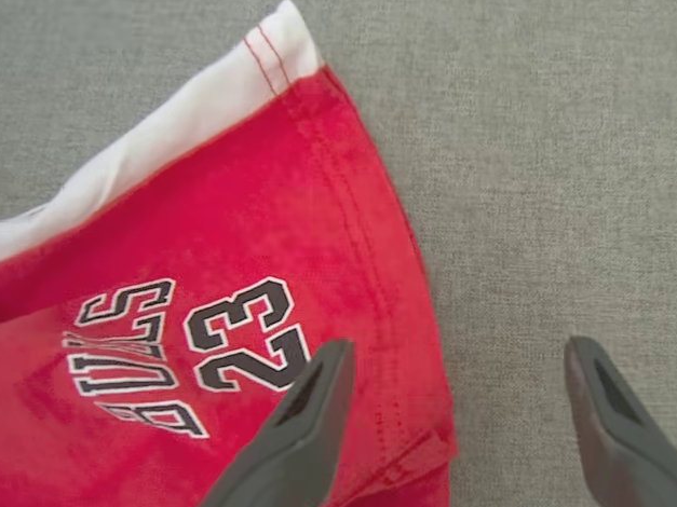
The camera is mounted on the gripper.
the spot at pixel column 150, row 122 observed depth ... 0.16 m.
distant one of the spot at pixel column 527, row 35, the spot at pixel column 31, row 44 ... The spot at pixel column 31, row 44.
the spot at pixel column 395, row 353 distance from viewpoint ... 0.14 m.
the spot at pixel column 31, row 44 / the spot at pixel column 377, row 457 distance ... 0.21 m.
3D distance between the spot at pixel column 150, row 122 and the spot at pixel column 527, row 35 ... 0.13 m.
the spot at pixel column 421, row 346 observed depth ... 0.14 m.
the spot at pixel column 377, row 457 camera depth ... 0.13 m.
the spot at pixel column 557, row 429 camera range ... 0.14 m.
